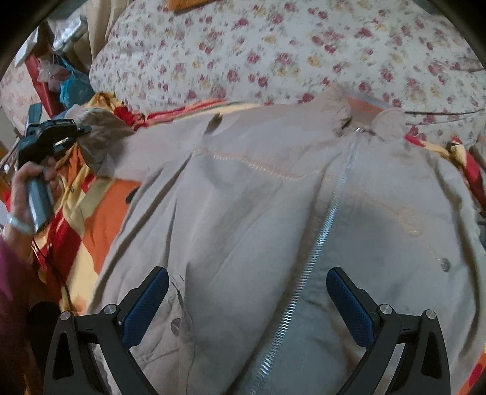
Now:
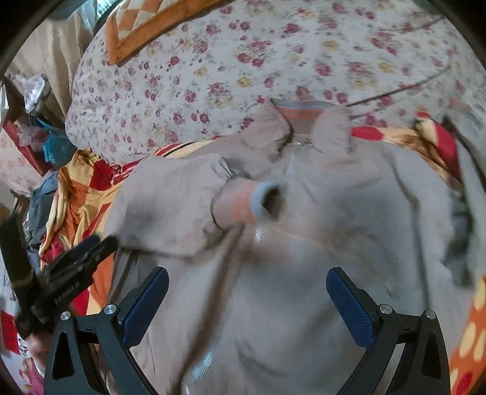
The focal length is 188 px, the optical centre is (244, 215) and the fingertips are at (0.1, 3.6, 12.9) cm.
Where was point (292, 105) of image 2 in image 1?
[356, 95]
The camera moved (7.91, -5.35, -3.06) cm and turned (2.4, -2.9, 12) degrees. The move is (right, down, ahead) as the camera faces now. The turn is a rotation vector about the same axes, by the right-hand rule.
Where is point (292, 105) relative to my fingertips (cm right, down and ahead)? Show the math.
Match in image 1: (356, 95)
Lens distortion: too large to triangulate
Estimated depth ≈ 26.4 cm
Right of the camera ≈ 8.0 cm
Down from the camera ≈ -18.1 cm
Offset = (right, down, depth) - fingertips = (8.0, -18.1, 26.4) - (0.1, 3.6, 12.9) = (7.9, -21.7, 13.5) cm
Would closing now pinch that exact spot? no
